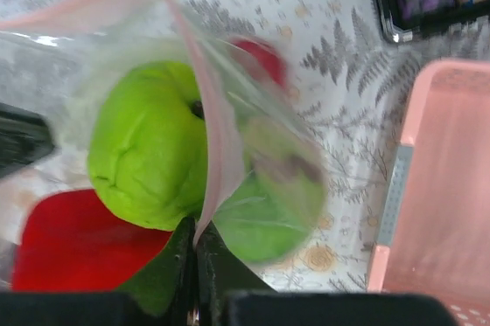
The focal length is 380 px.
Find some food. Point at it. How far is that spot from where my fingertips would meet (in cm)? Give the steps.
Where the fingertips would meet: at (196, 225), depth ~ 14.9 cm
Food: at (147, 159), depth ~ 13.2 cm
Ahead = object depth - fingertip depth = 13.2 - 14.9 = -1.7 cm
Right of the fingertips ~ -1.7 cm
Down from the fingertips ~ -2.5 cm
Straight-line distance = sqrt(ahead**2 + right**2 + down**2) = sqrt((-1.7)**2 + (-1.7)**2 + (-2.5)**2) = 3.5 cm
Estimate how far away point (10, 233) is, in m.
0.491
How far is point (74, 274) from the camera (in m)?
0.181
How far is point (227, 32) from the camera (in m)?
0.395
